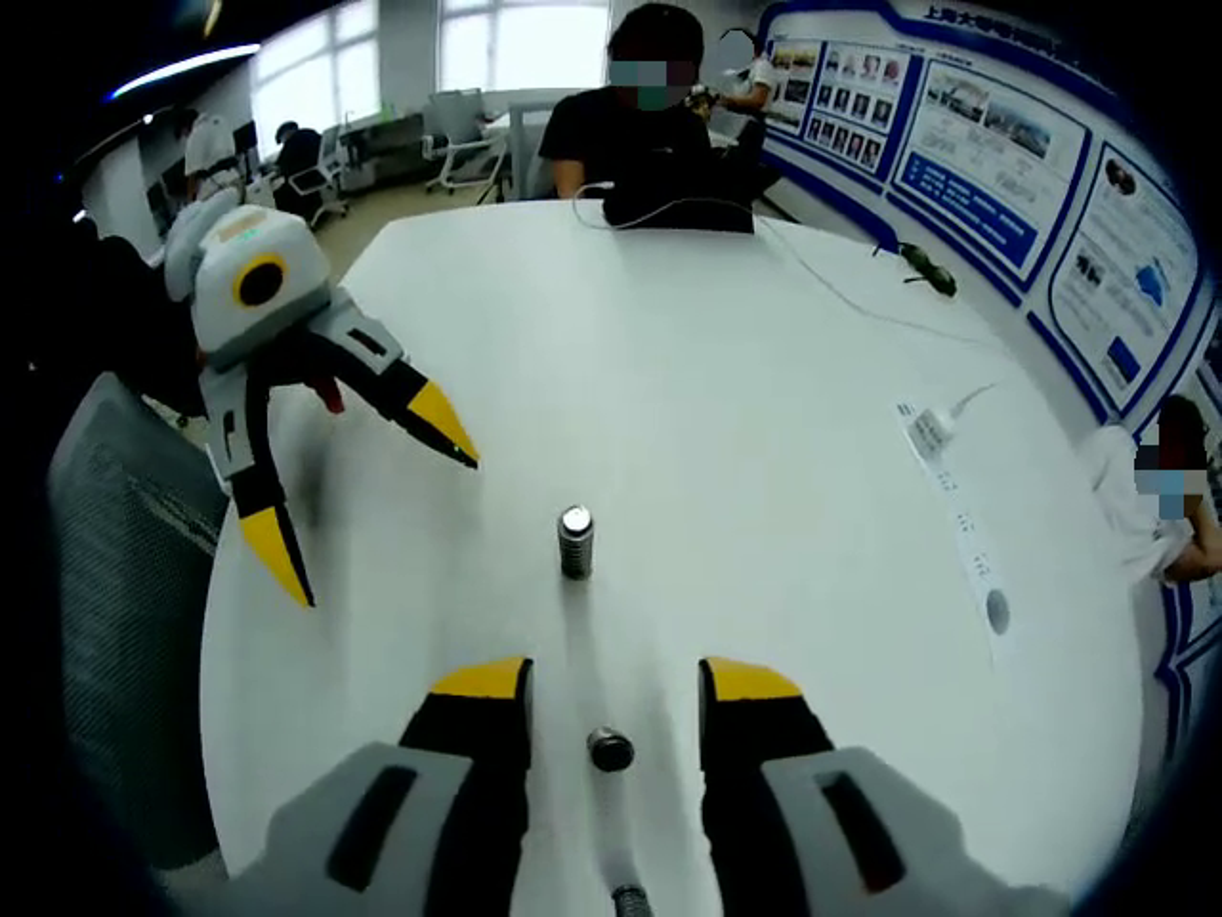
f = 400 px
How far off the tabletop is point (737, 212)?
1.2 in
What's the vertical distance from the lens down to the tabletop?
8.0 in
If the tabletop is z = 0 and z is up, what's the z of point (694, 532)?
0.0 in
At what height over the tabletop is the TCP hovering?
2.6 in
